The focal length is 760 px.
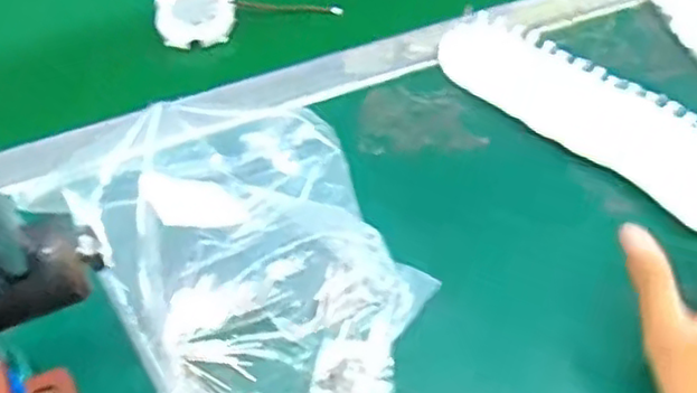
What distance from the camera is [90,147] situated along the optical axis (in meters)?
0.493

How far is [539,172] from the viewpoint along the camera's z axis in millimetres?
518

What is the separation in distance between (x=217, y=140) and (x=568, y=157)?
0.235 m

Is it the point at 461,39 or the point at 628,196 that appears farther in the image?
the point at 461,39

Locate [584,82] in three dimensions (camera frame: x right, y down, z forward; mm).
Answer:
(160, -78, 526)

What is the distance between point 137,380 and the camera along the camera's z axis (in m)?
0.431

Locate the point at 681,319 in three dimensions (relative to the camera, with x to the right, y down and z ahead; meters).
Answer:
(0.167, 0.062, 0.393)

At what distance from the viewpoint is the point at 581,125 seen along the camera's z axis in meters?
0.522

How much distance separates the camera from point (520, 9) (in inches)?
23.68

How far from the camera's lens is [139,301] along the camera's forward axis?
411 millimetres

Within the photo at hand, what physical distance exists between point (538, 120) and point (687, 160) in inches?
3.76

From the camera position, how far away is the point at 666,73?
56.7 cm

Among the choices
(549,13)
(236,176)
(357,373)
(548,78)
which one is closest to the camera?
(357,373)

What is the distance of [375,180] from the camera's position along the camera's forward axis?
0.517m

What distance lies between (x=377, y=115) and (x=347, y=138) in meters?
0.032

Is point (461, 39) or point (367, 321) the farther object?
point (461, 39)

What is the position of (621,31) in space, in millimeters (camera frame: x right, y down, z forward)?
(207, -125, 592)

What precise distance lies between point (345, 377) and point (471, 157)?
0.610 ft

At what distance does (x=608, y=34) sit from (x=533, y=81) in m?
0.098

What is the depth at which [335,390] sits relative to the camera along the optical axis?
16.40 inches

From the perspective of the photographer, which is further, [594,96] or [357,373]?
[594,96]

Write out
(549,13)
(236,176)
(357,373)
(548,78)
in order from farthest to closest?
(549,13) → (548,78) → (236,176) → (357,373)

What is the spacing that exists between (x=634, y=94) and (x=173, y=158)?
0.306m
